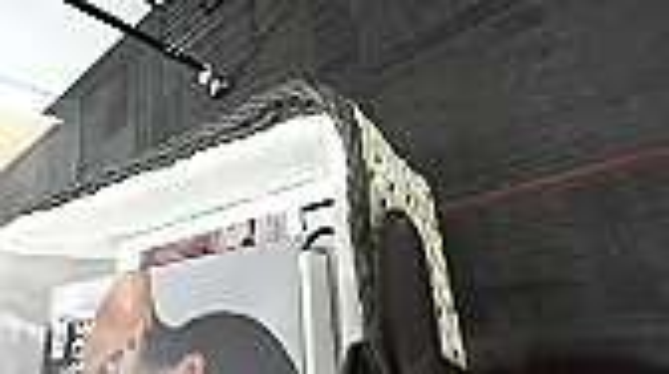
Q: Could you work out the distance between the rack caster at (209, 81) and the surface at (635, 73)?
A: Approx. 96.3 cm
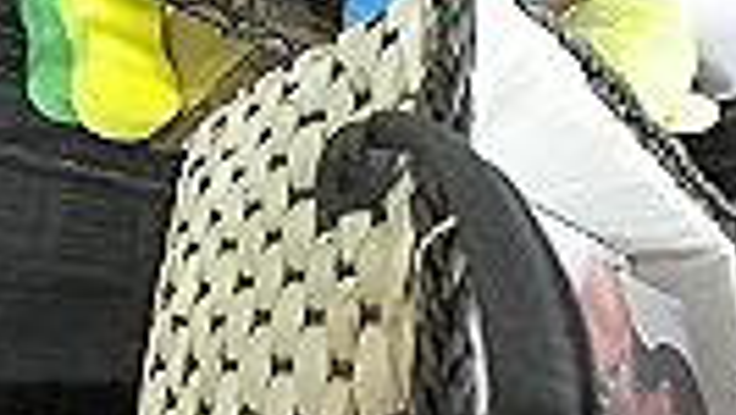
Q: Could you work out the distance between the surface at (69, 157) and the surface at (141, 19)?
A: Approx. 35.7 cm
